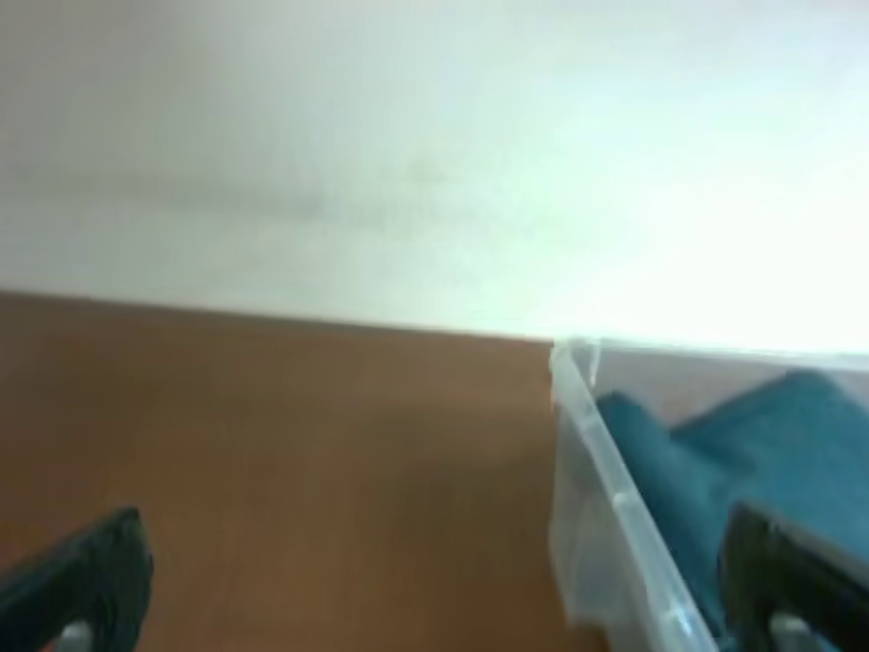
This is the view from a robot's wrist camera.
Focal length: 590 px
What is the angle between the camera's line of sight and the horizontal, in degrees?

25

